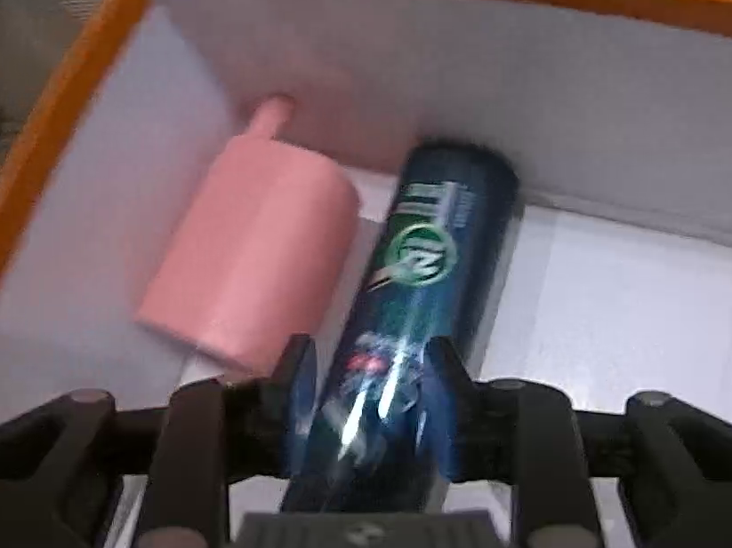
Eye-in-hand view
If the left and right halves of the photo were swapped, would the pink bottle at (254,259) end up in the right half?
yes
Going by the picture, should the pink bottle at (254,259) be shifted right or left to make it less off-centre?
right
